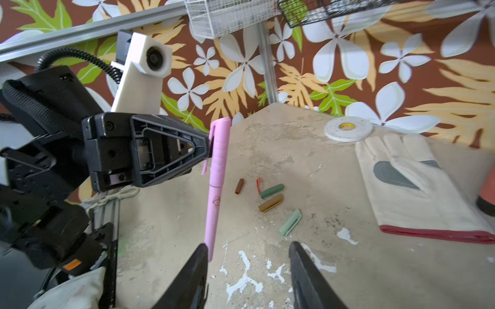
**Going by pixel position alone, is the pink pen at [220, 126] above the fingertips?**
Yes.

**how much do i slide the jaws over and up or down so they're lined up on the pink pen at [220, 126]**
2.2 cm to the left, then 4.3 cm up.

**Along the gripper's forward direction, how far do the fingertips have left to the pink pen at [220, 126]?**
7.6 cm.

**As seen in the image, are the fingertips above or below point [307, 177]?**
Below.

